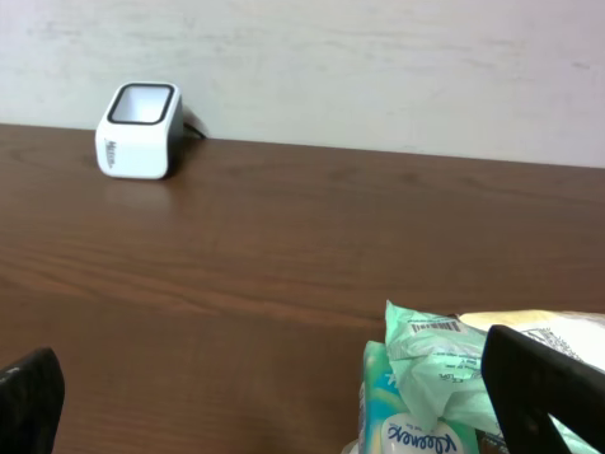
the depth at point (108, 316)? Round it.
30 centimetres
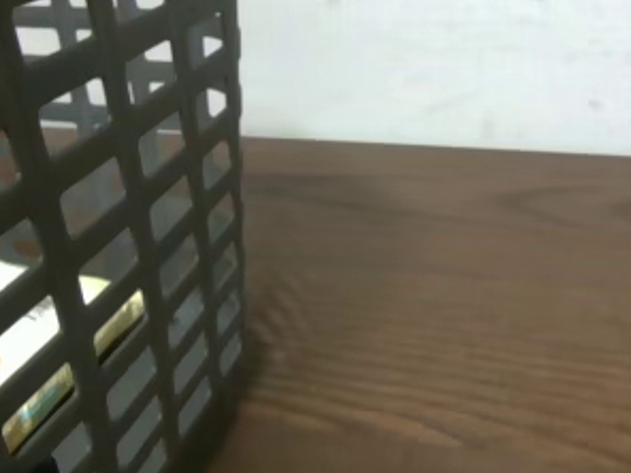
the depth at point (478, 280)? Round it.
43 centimetres
